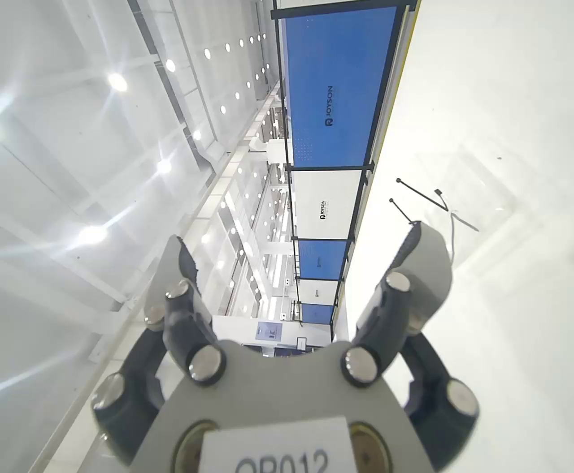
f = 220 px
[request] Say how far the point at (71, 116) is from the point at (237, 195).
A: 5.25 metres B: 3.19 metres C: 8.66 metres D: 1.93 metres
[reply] B: 3.19 metres
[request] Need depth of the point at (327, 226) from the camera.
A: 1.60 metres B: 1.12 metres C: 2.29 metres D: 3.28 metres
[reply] D: 3.28 metres
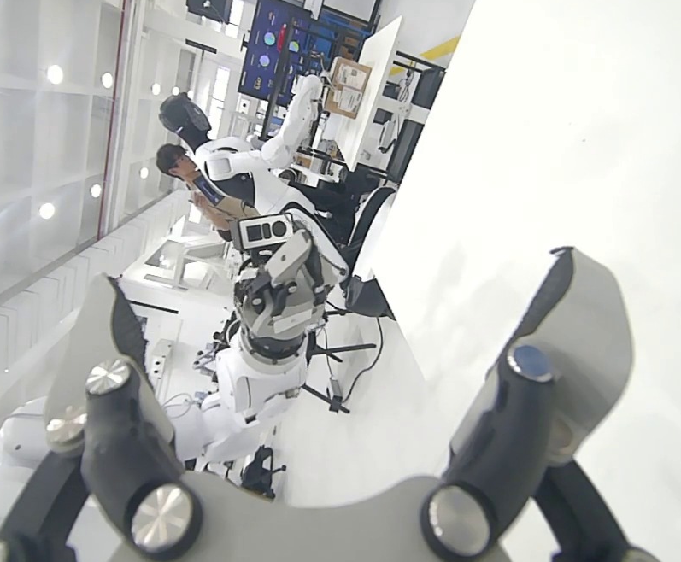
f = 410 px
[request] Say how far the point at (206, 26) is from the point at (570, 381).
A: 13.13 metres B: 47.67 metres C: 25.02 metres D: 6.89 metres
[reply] D: 6.89 metres
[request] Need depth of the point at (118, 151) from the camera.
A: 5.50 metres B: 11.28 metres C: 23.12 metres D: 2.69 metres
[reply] A: 5.50 metres
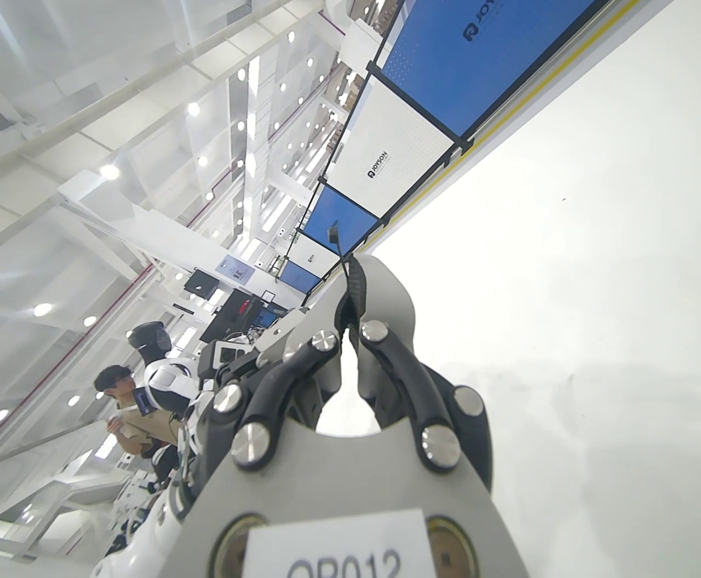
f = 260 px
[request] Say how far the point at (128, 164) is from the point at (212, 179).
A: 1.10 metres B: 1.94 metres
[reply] B: 1.94 metres
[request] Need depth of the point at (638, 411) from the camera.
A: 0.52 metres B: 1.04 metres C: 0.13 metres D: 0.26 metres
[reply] C: 0.13 metres
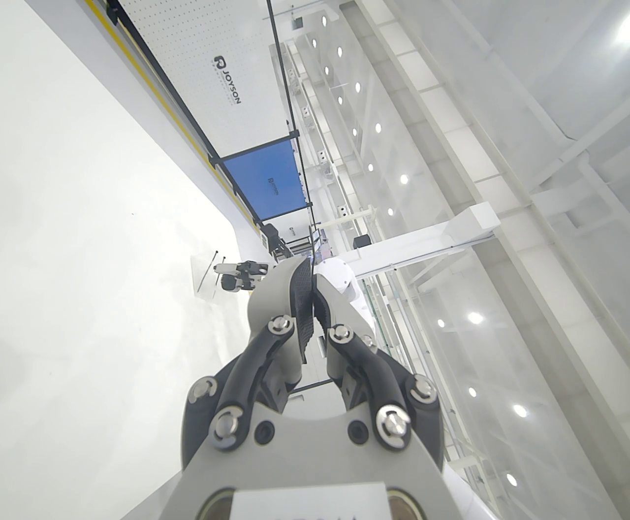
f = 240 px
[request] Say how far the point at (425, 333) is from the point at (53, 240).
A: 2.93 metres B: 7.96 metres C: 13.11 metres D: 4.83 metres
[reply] D: 4.83 metres
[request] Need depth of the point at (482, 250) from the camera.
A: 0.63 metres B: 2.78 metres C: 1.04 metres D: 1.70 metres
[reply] B: 2.78 metres
